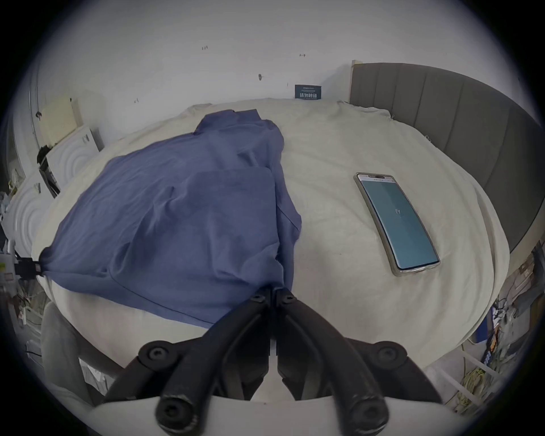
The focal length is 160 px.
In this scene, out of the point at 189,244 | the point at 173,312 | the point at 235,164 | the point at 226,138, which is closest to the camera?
the point at 173,312

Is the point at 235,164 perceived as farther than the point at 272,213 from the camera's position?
Yes

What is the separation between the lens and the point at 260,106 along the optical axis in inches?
24.64

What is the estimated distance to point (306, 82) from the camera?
788 millimetres

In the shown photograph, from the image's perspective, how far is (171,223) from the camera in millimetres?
159

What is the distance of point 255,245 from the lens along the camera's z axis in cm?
13.9

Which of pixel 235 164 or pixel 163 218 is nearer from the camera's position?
pixel 163 218

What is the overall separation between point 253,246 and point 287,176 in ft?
0.433

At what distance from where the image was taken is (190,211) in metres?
0.168

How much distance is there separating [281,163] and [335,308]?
0.221 meters

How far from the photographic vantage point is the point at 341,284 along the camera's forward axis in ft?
0.417

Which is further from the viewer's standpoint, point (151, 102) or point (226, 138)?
point (151, 102)

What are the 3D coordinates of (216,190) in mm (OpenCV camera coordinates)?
(-67, -34, 184)

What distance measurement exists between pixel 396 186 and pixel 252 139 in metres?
0.272

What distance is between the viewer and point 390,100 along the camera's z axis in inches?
16.38

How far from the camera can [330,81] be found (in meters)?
0.765

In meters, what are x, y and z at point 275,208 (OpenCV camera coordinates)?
(0.003, -0.010, 0.163)

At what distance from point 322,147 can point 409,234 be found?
0.221 meters

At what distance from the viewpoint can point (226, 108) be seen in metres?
0.671

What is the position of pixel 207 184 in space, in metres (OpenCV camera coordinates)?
(-0.079, -0.041, 0.186)

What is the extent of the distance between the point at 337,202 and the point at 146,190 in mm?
303

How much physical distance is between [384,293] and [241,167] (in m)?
0.236

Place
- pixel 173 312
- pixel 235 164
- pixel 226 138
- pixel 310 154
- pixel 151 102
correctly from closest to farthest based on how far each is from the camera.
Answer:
pixel 173 312, pixel 235 164, pixel 310 154, pixel 226 138, pixel 151 102
